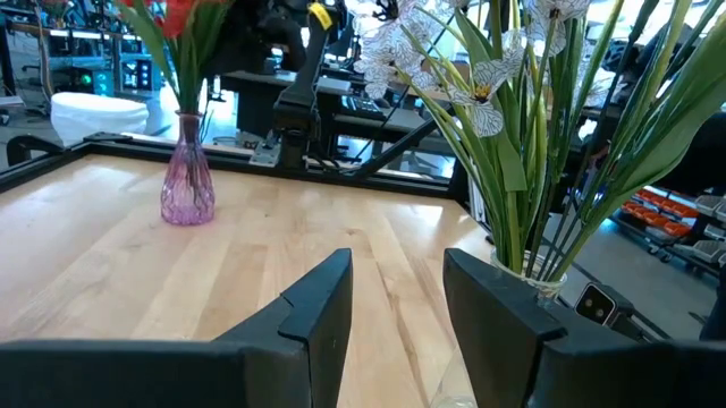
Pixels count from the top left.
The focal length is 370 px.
**Question:** Left or right of the gripper: the pink vase at pixel x=186, y=180?
**Answer:** Left.

**Question:** Find the distance between the pink vase at pixel x=186, y=180 and the camera.
**Answer:** 48.0 cm.

